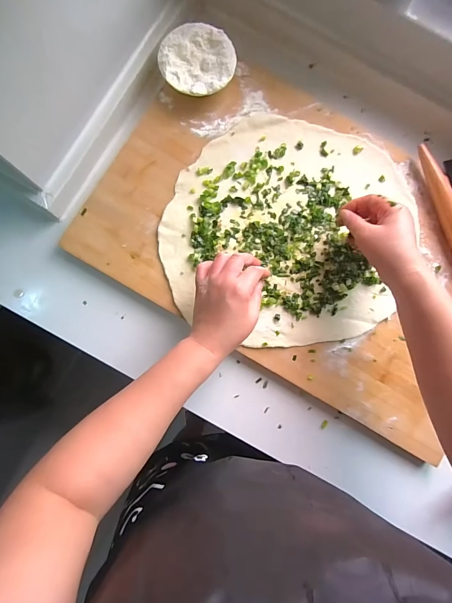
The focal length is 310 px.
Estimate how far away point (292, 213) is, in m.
0.457
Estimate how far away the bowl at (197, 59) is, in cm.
46.1
